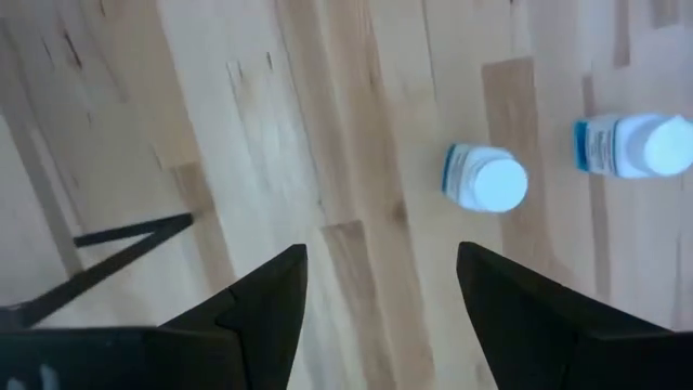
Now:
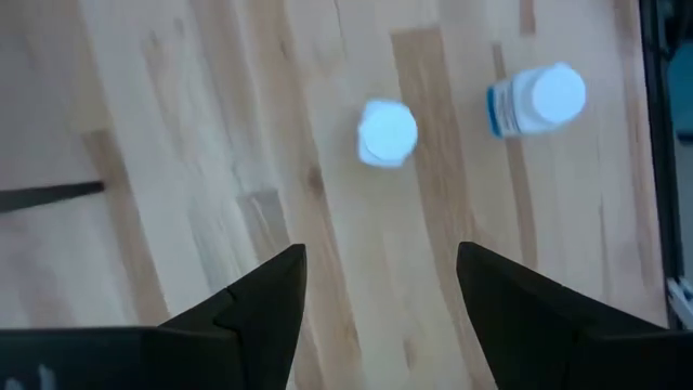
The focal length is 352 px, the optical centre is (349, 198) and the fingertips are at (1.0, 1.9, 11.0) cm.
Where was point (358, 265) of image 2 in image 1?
[437, 293]
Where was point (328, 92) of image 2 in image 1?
[416, 127]
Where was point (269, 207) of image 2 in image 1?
[352, 238]
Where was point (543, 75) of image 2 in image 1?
[656, 129]
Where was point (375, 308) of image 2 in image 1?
[450, 332]
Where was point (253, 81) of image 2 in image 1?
[341, 117]
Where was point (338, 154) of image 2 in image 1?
[423, 188]
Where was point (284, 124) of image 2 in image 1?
[370, 158]
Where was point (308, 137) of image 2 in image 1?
[393, 171]
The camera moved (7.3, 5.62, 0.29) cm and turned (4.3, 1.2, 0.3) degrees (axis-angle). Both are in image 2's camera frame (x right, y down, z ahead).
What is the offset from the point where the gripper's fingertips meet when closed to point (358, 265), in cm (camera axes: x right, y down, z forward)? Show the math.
Same point in image 1: (437, 293)
Lens distortion: small
With the camera's turn undone = (437, 293) rotated by (-4.3, -1.2, -0.3) degrees = (432, 321)
Shift in x = 432 - 358 = 74 px
Pixels from centre = 432 - 349 = 83 px
Depth = (focal length × move right - pixels from centre × move ahead) / shift = (352 × 7.3 - 83 × 0.29) / 74 = (2569.6 - 24.07) / 74 = 2545.53 / 74 = 34.4 cm
Right of the camera = (x - centre x) × depth / focal length = (358 - 349) × 34.4 / 352 = 0.9 cm
Down from the camera = (y - centre y) × depth / focal length = (265 - 198) × 34.4 / 352 = 6.5 cm
Offset = (right, down, depth) - fingertips = (0.9, 6.5, 34.4) - (1.0, 1.9, 11.0) = (-0.1, 4.6, 23.4) cm
Would closing now pinch that exact spot? no
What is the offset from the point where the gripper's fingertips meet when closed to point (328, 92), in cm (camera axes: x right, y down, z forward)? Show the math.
Same point in image 1: (416, 127)
Lens distortion: small
With the camera's turn undone = (416, 127) rotated by (-4.3, -1.2, -0.3) degrees = (407, 154)
Shift in x = 407 - 328 = 79 px
Pixels from centre = 407 - 349 = 58 px
Depth = (focal length × move right - pixels from centre × move ahead) / shift = (352 × 7.3 - 58 × 0.29) / 79 = (2569.6 - 16.82) / 79 = 2552.78 / 79 = 32.3 cm
Right of the camera = (x - centre x) × depth / focal length = (328 - 349) × 32.3 / 352 = -1.9 cm
Down from the camera = (y - centre y) × depth / focal length = (92 - 198) × 32.3 / 352 = -9.7 cm
Offset = (right, down, depth) - fingertips = (-1.9, -9.7, 32.3) - (1.0, 1.9, 11.0) = (-2.9, -11.6, 21.3) cm
Would closing now pinch that exact spot? no
